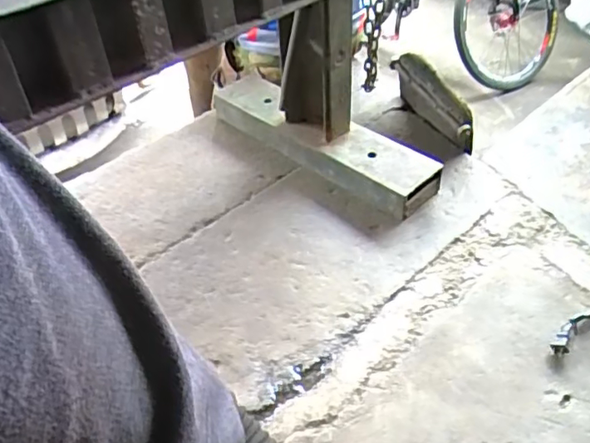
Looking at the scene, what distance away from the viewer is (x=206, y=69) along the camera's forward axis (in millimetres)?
1821

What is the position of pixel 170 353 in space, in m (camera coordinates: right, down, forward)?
(-0.046, 0.049, 0.210)

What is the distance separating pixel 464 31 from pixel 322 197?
193.0 centimetres

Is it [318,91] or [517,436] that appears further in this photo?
[318,91]

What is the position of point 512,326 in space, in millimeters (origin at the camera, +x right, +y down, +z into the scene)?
(341, 165, 871)

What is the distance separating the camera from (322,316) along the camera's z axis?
36.73 inches

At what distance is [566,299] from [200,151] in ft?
2.676

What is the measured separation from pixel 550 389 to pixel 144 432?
2.418 feet

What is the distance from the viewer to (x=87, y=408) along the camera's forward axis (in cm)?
17.5

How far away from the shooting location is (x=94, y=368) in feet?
0.588

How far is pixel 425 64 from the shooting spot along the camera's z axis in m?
1.213

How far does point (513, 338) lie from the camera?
0.857 metres

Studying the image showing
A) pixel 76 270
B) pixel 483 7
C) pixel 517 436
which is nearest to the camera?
pixel 76 270

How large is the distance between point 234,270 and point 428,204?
1.289ft

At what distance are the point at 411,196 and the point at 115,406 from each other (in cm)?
90.7

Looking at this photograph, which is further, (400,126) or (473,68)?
(473,68)

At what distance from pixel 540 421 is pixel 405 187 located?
45.7 centimetres

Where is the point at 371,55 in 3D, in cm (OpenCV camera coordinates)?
(13.4, -29.2, 98.5)

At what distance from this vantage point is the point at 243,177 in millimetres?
1219

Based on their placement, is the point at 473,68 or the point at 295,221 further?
the point at 473,68

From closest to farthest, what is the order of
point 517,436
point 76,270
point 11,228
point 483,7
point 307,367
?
point 11,228
point 76,270
point 517,436
point 307,367
point 483,7

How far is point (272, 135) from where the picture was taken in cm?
126.5

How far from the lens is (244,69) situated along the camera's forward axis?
153.5 centimetres
